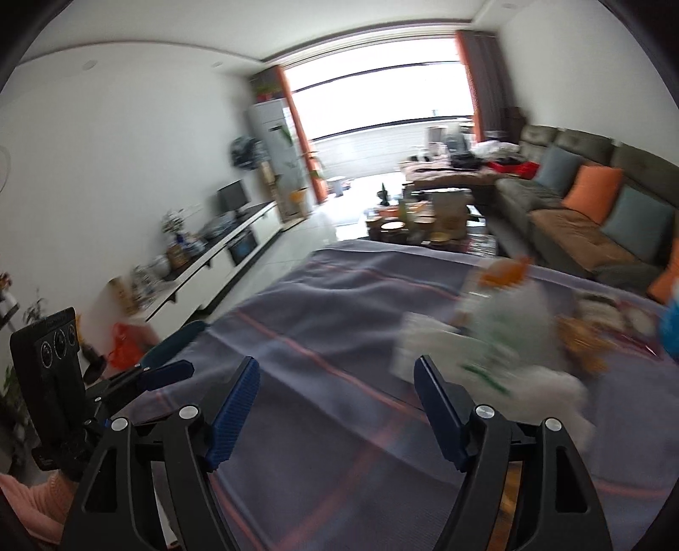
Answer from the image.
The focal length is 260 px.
camera-to-point at column 301, row 165 distance (cm):
315
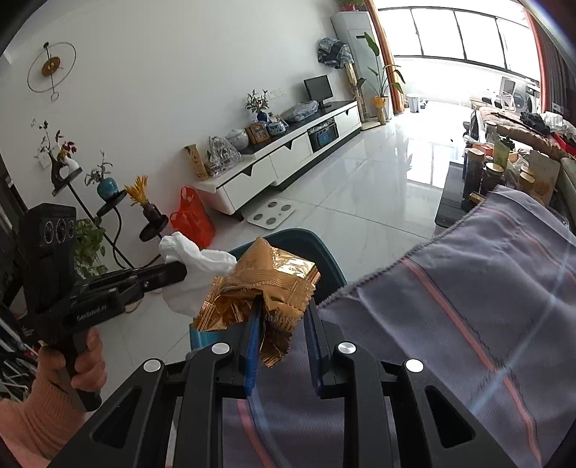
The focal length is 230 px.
camera-to-point at column 369, row 320 distance (cm):
14
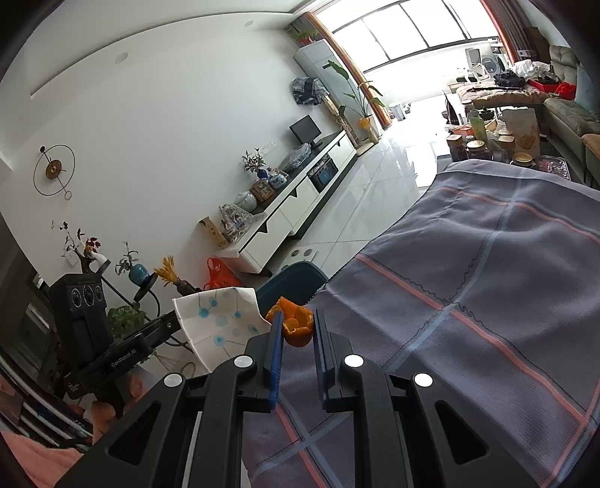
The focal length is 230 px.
camera-to-point at column 218, row 116 distance (cm):
180
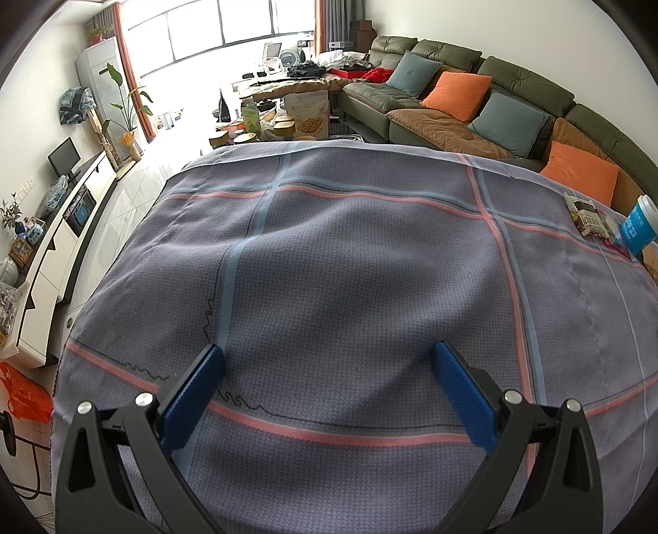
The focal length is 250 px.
camera-to-point at column 374, row 209 distance (cm):
15
